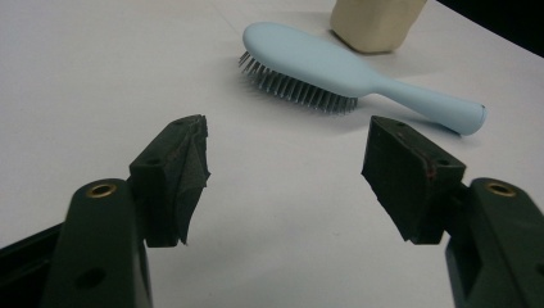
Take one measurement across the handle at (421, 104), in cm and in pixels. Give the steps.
Physical size ≈ 9.9 cm
Edge pixels: (378, 92), (482, 122)
Size in the image = √((482 - 378)² + (122 - 92)²) = 108 px
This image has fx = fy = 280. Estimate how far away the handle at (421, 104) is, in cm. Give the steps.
Distance = focal length · physical size / size in the image = 280 · 9.9 / 108 = 25.7 cm
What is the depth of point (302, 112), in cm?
24.2
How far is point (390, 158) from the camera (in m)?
0.094
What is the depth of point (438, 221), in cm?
8.1
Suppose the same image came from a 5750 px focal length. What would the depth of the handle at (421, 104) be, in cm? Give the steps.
Distance = focal length · physical size / size in the image = 5750 · 9.9 / 108 = 527.1 cm
